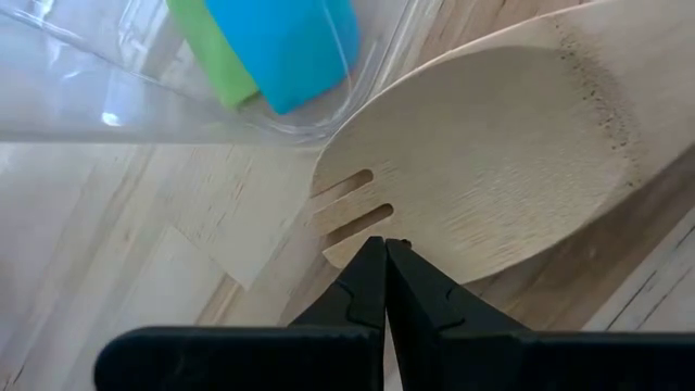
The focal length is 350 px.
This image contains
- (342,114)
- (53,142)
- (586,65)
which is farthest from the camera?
(53,142)

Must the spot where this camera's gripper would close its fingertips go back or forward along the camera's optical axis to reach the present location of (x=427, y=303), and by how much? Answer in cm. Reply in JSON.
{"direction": "back", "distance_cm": 4.3}

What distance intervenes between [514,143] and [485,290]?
0.142 ft

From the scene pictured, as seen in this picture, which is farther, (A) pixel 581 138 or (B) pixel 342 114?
(B) pixel 342 114

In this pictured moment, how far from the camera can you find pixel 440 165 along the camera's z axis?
9.5 cm

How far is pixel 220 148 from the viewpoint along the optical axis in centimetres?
12.7

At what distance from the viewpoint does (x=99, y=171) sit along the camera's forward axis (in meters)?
0.144

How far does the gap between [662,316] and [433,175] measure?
70 mm

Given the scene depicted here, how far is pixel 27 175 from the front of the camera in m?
0.156

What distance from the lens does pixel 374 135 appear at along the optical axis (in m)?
0.097

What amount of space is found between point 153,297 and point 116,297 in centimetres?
2.0

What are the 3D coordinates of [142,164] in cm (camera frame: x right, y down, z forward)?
(-8.2, -1.4, 13.7)

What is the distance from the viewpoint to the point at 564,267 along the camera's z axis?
0.097 m

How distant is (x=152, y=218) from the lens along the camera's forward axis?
0.451 ft

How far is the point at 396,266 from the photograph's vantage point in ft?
0.278

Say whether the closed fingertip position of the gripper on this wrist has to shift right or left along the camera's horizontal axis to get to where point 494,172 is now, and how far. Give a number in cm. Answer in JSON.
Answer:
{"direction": "right", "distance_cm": 2.8}

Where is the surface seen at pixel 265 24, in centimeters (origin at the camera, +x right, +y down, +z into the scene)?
(-2.5, -5.2, 10.5)

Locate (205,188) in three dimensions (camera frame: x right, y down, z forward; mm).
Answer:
(-53, -4, 130)

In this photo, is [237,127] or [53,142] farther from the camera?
[53,142]

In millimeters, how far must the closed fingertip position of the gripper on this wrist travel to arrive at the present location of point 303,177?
38

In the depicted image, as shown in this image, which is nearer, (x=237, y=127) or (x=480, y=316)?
(x=480, y=316)

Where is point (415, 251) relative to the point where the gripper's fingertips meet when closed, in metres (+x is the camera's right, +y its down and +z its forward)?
(0.008, -0.004, -0.010)

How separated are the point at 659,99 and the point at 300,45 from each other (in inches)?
3.70

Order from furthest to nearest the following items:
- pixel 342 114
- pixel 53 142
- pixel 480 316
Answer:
pixel 53 142 > pixel 342 114 > pixel 480 316

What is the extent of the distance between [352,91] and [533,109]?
0.053 meters

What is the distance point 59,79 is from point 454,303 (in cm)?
18.0

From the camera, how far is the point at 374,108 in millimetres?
95
